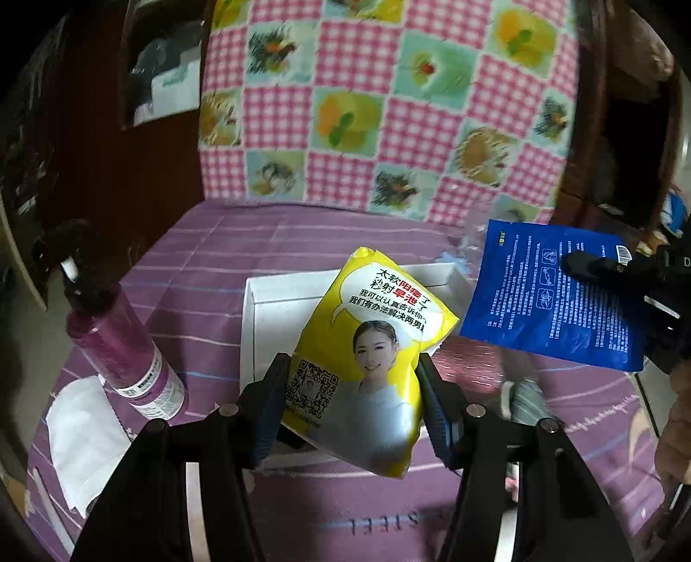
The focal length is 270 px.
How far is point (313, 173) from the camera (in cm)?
46.0
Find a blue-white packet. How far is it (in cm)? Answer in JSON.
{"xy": [526, 305], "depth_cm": 13.9}
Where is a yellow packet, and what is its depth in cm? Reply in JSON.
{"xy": [353, 400], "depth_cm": 9.9}
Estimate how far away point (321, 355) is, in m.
0.110
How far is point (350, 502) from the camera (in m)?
0.155
